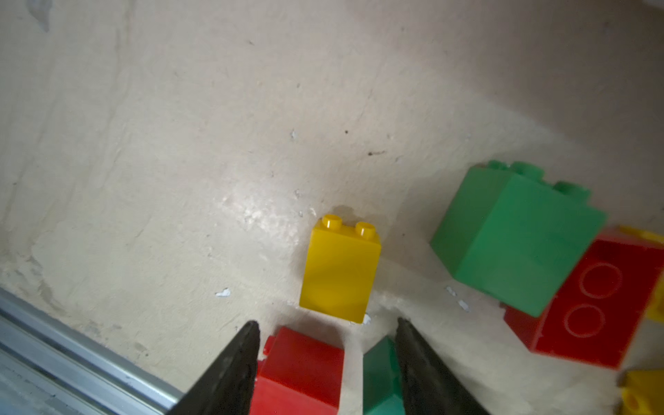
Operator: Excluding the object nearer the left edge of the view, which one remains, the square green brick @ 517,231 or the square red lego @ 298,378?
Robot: The square green brick
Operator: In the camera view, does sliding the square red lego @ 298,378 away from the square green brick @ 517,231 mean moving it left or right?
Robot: Left
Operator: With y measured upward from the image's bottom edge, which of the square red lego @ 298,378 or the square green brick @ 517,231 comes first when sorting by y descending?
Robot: The square green brick
